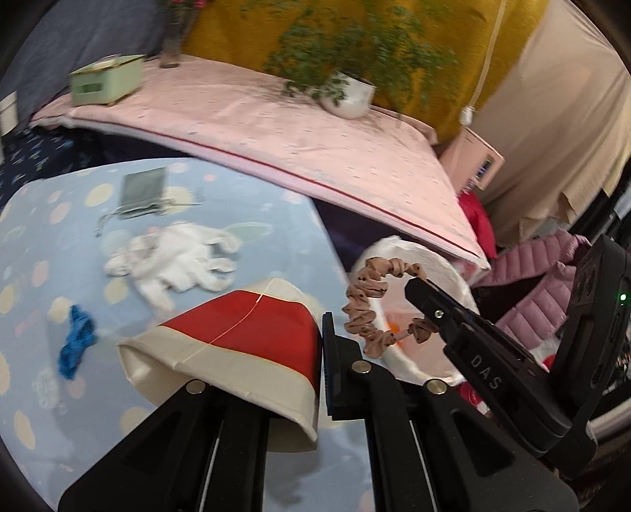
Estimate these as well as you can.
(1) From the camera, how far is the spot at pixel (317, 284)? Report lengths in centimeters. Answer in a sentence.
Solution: Seen from the camera, the spot at pixel (317, 284) lies at a depth of 30.5 centimetres.
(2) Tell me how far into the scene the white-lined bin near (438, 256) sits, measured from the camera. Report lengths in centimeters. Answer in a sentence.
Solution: The white-lined bin near (438, 256) sits 41.3 centimetres from the camera.
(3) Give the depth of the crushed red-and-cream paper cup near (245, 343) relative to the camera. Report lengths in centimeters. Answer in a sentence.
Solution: The distance from the camera to the crushed red-and-cream paper cup near (245, 343) is 8.6 centimetres.
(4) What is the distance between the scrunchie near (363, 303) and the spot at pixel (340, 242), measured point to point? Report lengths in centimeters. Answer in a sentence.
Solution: Going straight from the scrunchie near (363, 303) to the spot at pixel (340, 242) covers 54.1 centimetres.
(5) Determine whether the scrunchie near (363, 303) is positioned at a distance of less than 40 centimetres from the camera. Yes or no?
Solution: Yes.
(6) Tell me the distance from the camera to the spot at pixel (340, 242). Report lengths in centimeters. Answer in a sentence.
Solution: The spot at pixel (340, 242) has a depth from the camera of 70.4 centimetres.
